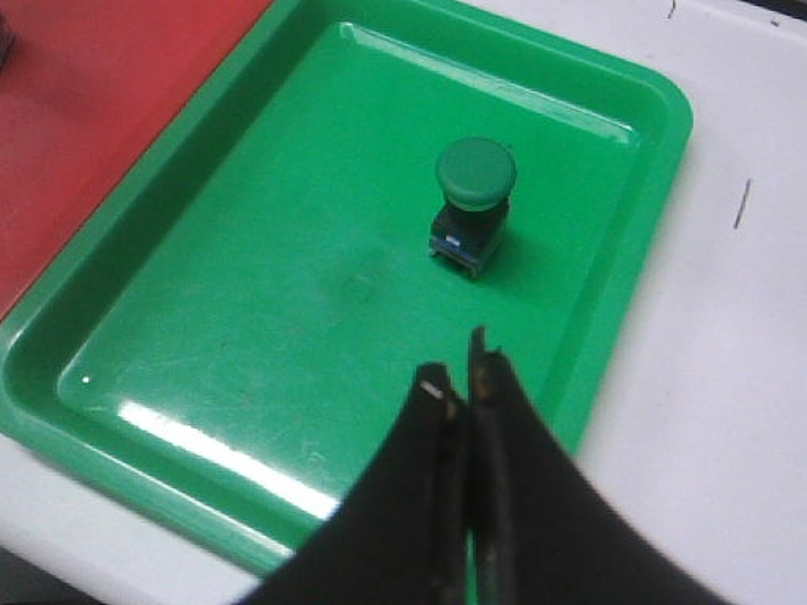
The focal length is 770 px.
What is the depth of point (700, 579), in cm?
33.8
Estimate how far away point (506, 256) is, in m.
0.418
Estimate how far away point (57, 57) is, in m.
0.475
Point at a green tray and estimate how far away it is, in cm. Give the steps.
Pixel: (211, 356)
Endpoints: (144, 156), (593, 395)
Apparent size = √((593 − 144)² + (395 − 156)²) = 509 px
Physical size ≈ 25.6 cm
Depth = focal length × physical size ÷ apparent size = 770 × 25.6 ÷ 509 = 38.7 cm
